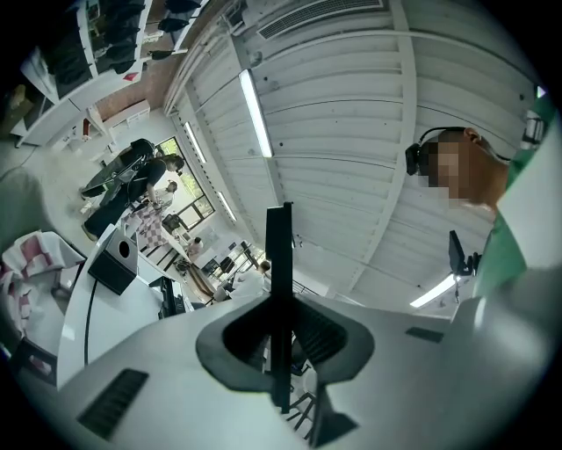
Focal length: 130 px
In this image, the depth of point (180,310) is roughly 433 millimeters.
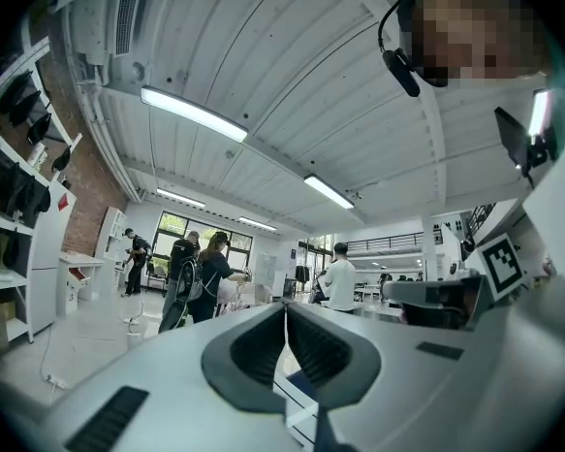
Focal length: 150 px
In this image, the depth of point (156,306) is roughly 2480 millimeters.
